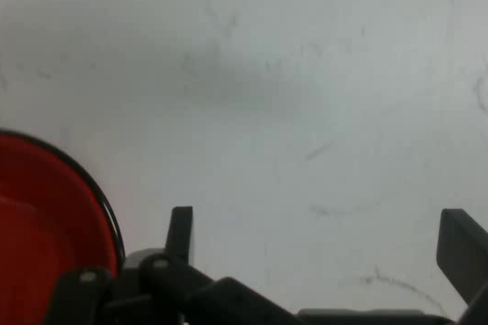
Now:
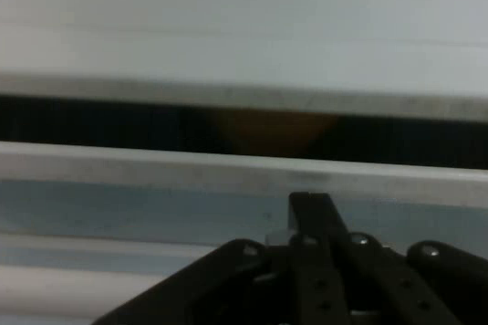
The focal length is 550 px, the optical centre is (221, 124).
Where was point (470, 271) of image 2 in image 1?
moved
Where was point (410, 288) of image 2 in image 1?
on the gripper
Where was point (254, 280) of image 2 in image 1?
moved
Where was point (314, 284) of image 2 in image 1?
on the gripper
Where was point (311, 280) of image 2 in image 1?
on the gripper
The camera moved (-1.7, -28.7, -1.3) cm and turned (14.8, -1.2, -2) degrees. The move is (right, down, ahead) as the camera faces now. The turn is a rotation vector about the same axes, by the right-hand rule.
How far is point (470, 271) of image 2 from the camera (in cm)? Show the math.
Match in image 1: it moved, so can't triangulate
Depth by eye ≈ 12.7 cm
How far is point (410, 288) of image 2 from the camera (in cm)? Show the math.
Match in image 1: it moves with the camera, so can't triangulate
Depth by eye ≈ 11.1 cm
